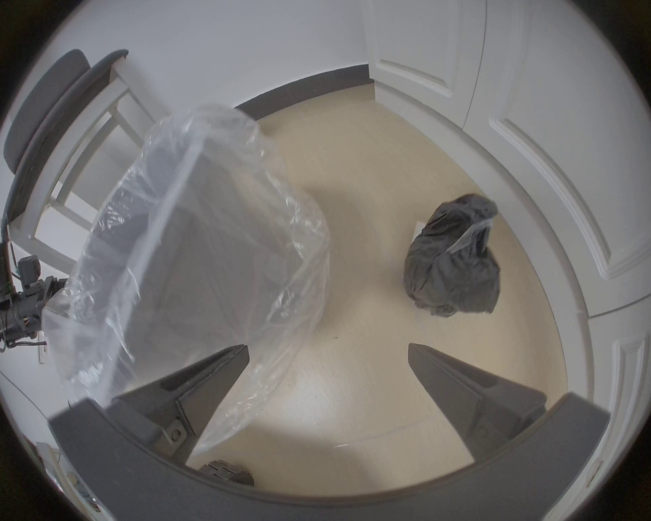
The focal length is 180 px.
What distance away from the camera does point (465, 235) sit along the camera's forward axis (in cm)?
10.6

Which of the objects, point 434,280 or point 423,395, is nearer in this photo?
point 434,280

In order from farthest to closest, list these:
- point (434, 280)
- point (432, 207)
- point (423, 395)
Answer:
point (432, 207) → point (423, 395) → point (434, 280)

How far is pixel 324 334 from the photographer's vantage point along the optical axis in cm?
25.1

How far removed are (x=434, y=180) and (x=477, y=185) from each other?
103 mm

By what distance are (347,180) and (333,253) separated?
0.169 meters

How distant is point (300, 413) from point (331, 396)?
0.057 meters

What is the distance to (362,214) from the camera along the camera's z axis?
0.311m

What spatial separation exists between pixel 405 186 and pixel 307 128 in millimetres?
371

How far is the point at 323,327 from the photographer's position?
0.255 metres

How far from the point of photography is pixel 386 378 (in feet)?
0.689

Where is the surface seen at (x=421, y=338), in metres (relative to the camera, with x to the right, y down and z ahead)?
(0.137, 0.110, 0.219)

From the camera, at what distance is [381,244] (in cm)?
28.3

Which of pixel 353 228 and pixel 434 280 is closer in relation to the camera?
pixel 434 280

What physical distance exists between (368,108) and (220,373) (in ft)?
2.329

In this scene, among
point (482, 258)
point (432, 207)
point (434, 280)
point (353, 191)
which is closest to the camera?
point (482, 258)

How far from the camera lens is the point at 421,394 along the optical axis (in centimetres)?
18.9

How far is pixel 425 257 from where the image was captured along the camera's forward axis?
0.448ft

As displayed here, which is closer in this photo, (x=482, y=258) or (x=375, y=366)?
(x=482, y=258)

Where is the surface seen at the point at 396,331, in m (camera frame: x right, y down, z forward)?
(0.101, 0.099, 0.231)

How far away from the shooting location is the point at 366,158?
36.3 cm

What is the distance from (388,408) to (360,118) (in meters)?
0.685

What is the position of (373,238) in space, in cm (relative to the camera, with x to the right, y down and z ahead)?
(8.1, -3.8, 28.9)
